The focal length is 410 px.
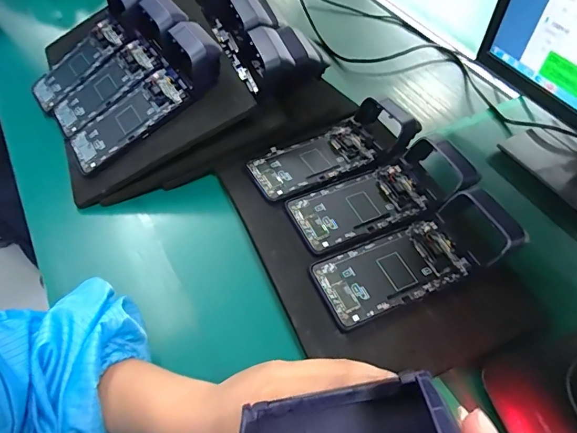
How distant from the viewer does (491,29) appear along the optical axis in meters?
0.577

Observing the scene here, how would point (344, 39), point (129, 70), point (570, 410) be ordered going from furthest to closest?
point (344, 39), point (129, 70), point (570, 410)

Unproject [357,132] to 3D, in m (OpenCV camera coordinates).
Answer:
(0.093, -0.114, 0.559)

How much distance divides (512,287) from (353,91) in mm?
443

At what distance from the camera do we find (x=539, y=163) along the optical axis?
0.604m

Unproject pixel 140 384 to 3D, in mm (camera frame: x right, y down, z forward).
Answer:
(-104, 118, 290)

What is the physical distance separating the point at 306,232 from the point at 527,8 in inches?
15.98

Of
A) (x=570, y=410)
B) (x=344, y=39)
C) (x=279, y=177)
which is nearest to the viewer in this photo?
(x=570, y=410)

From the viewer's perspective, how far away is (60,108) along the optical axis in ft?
1.860

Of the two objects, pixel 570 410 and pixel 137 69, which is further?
pixel 137 69

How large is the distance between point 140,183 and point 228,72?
0.174m

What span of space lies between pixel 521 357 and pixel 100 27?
2.247 feet

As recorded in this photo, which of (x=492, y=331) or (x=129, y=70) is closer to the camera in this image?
(x=492, y=331)

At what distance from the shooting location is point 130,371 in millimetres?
301

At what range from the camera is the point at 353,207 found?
48.0cm

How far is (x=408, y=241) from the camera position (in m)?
0.451

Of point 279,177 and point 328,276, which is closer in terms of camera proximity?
point 328,276

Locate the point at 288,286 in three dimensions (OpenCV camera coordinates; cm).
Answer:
(0.0, 7.2, 42.5)

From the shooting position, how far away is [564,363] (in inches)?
14.76

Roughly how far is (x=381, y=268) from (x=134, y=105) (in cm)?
36.2

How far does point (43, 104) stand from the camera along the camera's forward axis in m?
0.589

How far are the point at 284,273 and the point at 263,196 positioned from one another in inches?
4.03

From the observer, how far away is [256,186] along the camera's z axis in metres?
0.497
